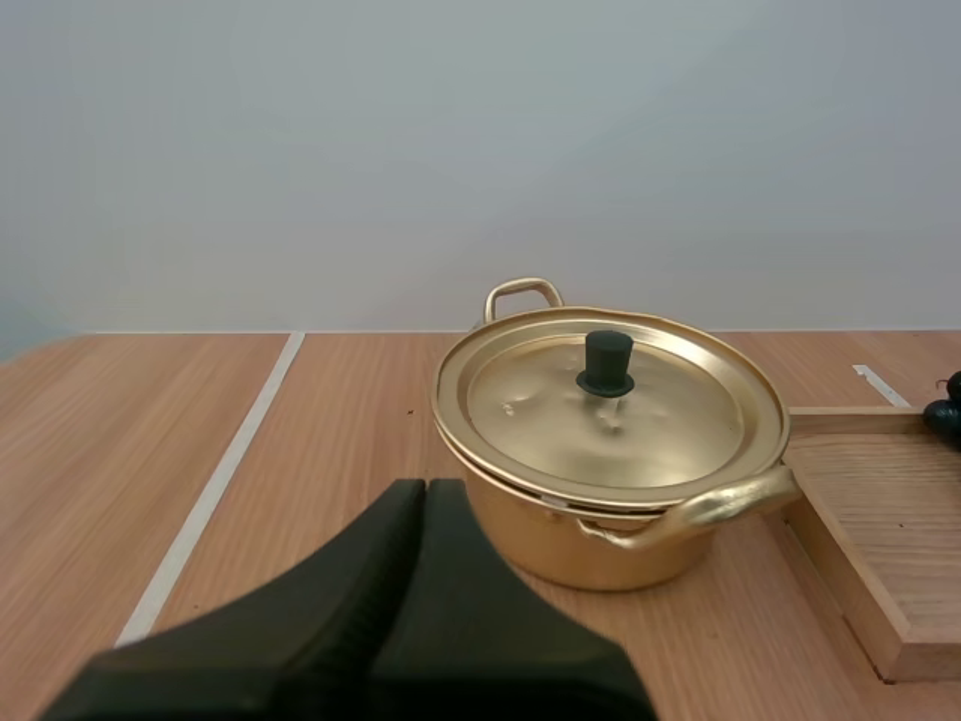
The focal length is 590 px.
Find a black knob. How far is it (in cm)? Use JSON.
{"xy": [605, 379], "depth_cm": 27.7}
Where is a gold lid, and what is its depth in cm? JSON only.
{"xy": [698, 424], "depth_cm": 26.6}
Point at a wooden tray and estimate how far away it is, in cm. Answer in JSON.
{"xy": [876, 521], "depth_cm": 29.9}
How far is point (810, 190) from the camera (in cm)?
44.3
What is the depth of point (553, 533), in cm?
24.5
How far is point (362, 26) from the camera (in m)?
0.383
